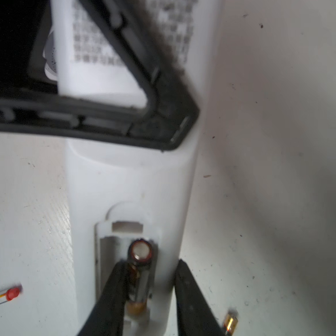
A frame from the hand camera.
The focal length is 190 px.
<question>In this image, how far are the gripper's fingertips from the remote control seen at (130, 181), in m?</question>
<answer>About 0.052 m straight-line.</answer>
